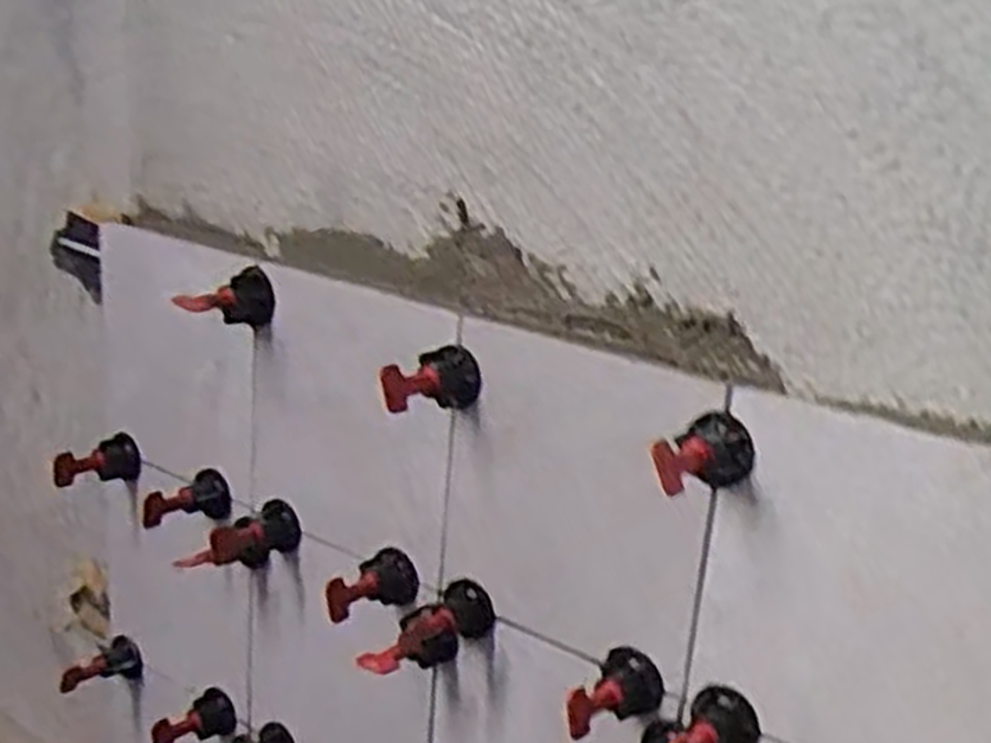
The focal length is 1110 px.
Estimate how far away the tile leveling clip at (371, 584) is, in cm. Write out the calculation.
Edge pixels: (324, 595), (417, 572)
True span ~ 5.0 cm
Span in the image = sqrt((417 - 324)**2 + (595 - 572)**2) = 96 px
Distance = focal length * true span / span in the image = 1110 * 5.0 / 96 = 57.8 cm
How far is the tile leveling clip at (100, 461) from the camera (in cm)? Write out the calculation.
Edge pixels: (52, 463), (141, 456)
True span ~ 5.6 cm
Span in the image = sqrt((141 - 52)**2 + (463 - 456)**2) = 89 px
Distance = focal length * true span / span in the image = 1110 * 5.6 / 89 = 69.8 cm
